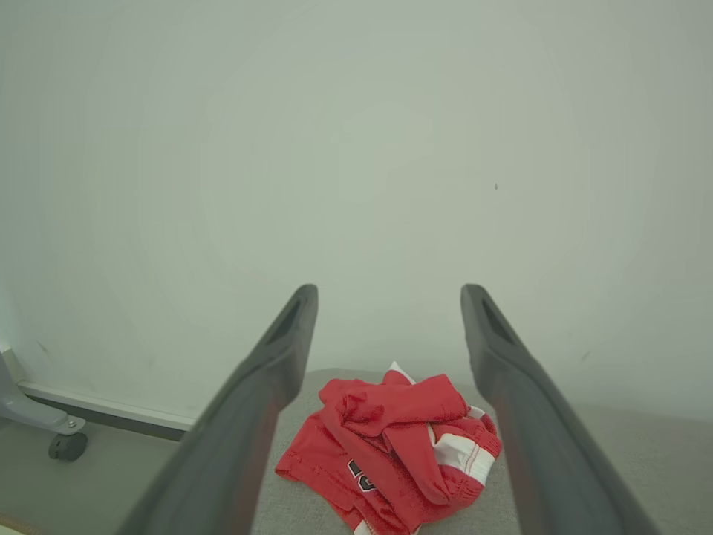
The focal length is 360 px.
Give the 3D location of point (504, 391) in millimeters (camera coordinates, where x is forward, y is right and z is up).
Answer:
(71, 31, -26)

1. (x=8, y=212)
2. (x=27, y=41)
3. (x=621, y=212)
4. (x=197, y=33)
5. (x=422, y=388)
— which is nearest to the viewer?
(x=422, y=388)

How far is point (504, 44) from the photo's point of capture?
43.1 cm

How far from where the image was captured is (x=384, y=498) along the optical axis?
0.894 feet

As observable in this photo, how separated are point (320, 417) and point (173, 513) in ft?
0.98

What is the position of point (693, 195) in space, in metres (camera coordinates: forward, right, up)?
(0.421, 0.433, 0.095)

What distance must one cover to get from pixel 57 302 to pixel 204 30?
1.795ft

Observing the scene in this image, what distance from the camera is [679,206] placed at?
1.404ft

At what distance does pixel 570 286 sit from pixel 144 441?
2.822ft

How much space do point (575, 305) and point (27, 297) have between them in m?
0.95

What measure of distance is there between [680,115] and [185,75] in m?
0.65

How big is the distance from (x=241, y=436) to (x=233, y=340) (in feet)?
1.99

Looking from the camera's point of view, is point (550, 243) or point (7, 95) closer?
point (550, 243)

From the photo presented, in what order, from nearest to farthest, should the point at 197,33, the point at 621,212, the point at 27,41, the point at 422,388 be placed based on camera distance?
the point at 422,388, the point at 621,212, the point at 197,33, the point at 27,41

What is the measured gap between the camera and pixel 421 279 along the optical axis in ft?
1.74

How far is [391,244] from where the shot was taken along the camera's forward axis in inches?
20.71

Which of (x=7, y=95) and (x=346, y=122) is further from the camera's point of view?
(x=7, y=95)

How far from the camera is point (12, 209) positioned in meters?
0.65

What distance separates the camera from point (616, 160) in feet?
1.42

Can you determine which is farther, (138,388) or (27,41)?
(138,388)

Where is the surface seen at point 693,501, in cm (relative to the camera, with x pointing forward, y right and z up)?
(27.4, 30.0, -20.9)

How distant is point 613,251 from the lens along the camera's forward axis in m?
0.46

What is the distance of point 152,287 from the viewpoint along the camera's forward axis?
24.91 inches
